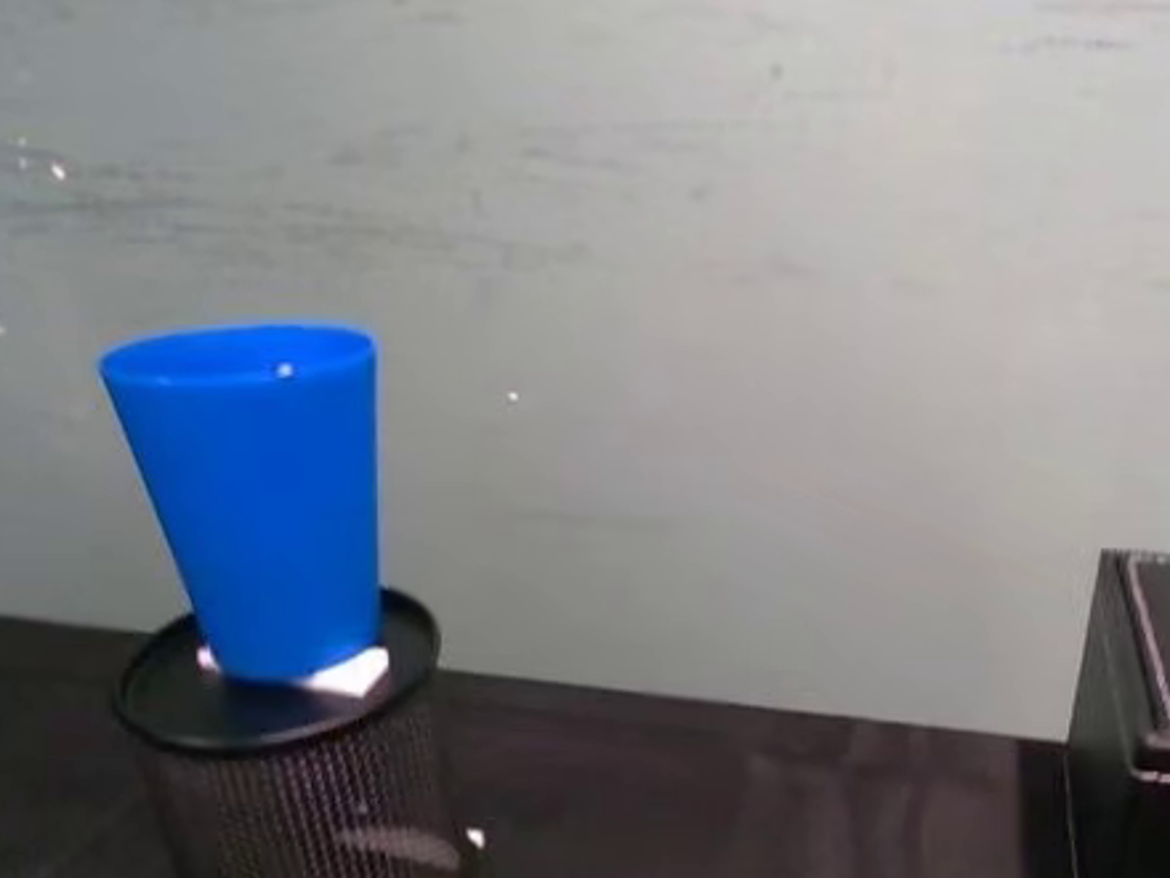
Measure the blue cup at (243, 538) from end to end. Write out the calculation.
True size ≈ 9.3 cm
Edge pixels: (237, 329), (247, 677)
Size in pixels = √((247 − 237)² + (677 − 329)²) = 348 px
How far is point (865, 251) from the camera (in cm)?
64.9
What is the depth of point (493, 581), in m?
0.801
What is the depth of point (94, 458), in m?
0.819
